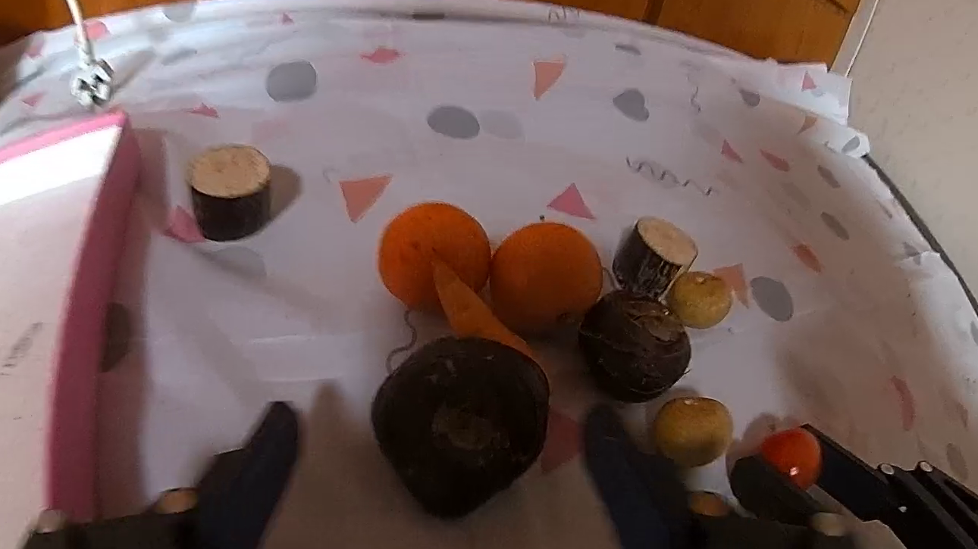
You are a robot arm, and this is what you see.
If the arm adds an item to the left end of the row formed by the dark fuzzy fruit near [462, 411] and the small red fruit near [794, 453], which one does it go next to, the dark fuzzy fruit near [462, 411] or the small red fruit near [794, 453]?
the dark fuzzy fruit
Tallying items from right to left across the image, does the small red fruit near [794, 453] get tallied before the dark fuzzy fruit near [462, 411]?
yes
